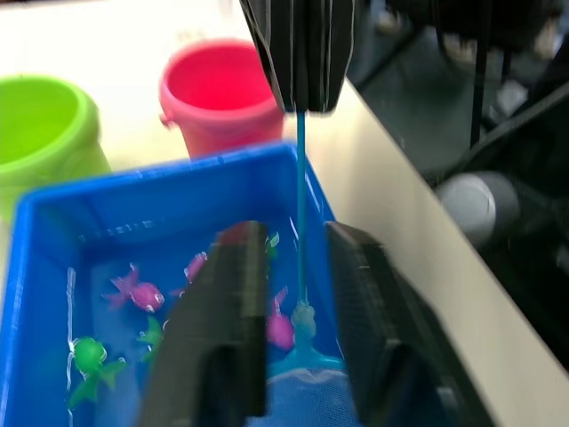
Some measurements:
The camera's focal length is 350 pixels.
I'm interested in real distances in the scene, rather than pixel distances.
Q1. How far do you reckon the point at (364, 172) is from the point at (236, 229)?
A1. Somewhere around 29.0 centimetres.

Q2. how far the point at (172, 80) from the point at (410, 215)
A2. About 24.0 centimetres apart.

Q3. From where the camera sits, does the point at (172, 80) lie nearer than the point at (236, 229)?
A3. no

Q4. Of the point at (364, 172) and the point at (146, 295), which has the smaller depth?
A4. Going with the point at (146, 295).

